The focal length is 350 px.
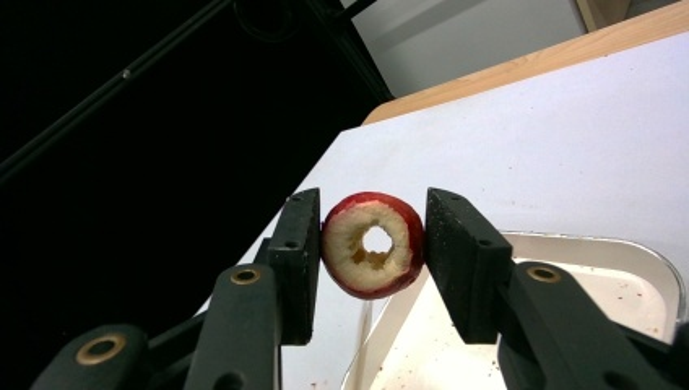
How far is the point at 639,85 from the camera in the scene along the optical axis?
0.27 m

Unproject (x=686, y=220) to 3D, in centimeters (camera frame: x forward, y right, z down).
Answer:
(18.1, 17.7, 1.3)

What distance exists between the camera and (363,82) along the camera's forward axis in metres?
1.35

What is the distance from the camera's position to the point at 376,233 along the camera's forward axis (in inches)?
13.74

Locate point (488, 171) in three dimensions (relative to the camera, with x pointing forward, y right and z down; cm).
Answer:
(30.7, 12.6, -2.0)

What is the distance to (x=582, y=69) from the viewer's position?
323 millimetres

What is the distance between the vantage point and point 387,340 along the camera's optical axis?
0.793ft

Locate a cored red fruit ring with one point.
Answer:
(374, 244)

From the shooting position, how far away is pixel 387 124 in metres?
0.53

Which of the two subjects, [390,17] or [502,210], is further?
[390,17]

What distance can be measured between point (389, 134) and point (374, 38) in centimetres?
139.9

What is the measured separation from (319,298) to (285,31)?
1.16 m

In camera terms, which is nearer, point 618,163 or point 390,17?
point 618,163

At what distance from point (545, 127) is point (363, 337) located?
230 mm

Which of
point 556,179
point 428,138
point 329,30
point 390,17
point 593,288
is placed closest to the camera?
point 593,288

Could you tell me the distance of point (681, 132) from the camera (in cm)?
21.7

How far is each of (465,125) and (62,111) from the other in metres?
1.02

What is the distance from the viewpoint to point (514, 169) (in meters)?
0.29
